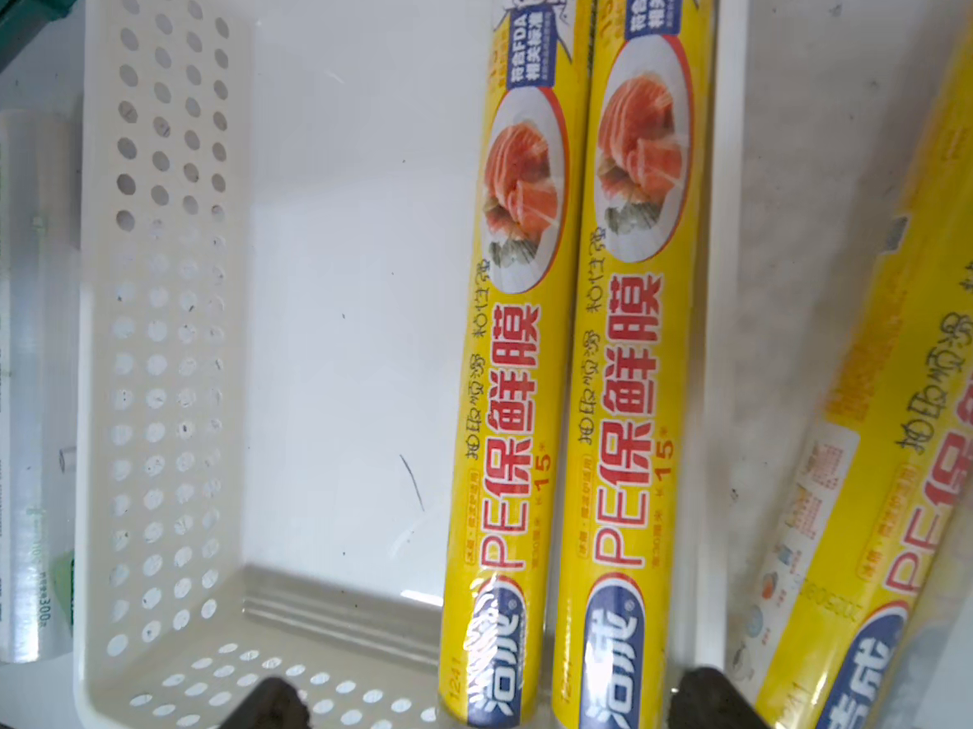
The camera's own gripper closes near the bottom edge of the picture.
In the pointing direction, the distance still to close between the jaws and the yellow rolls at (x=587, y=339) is 12 centimeters.
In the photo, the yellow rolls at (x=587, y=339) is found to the right of the gripper.
